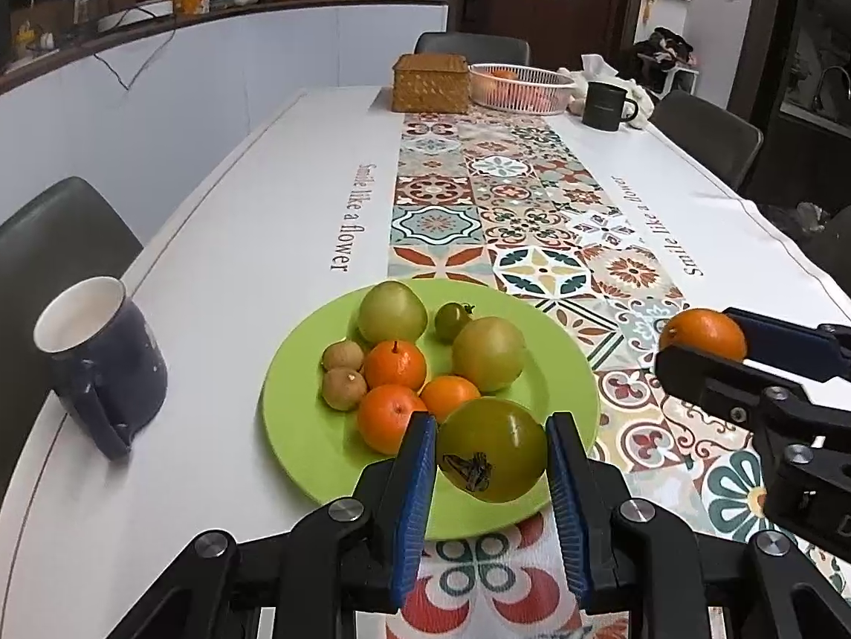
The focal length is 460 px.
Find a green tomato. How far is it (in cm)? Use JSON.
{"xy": [493, 449], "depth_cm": 11.2}
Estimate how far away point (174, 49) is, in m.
0.983
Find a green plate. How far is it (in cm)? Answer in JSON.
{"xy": [318, 444], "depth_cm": 24.8}
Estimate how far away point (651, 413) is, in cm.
31.2
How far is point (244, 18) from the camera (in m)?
1.418
